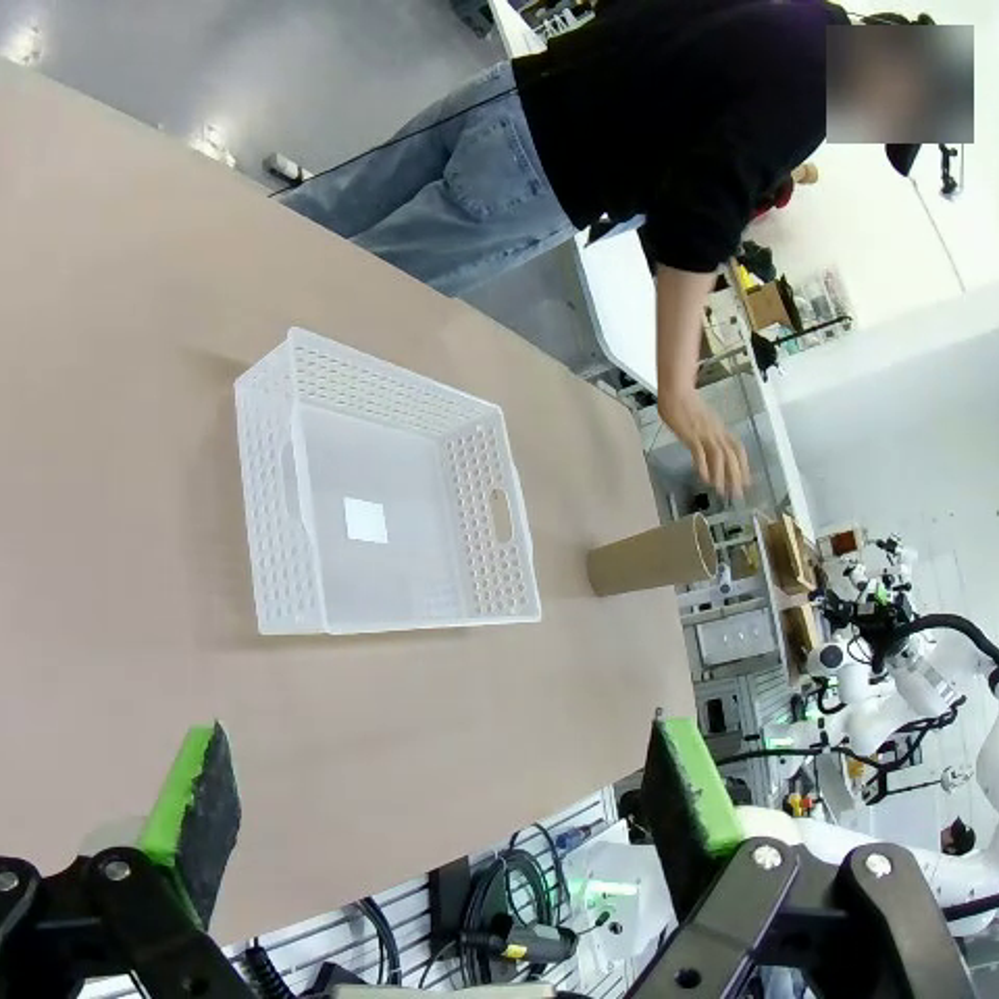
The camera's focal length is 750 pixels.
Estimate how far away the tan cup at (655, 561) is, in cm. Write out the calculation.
Actual size ≈ 16.9 cm
Edges: (591, 583), (713, 542)
Size in pixels = √((713 - 591)² + (583 - 542)²) = 129 px
Distance = focal length · actual size / size in pixels = 750 · 16.9 / 129 = 98.3 cm
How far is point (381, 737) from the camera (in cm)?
57.0
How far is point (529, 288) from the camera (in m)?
3.04
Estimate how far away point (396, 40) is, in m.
3.02
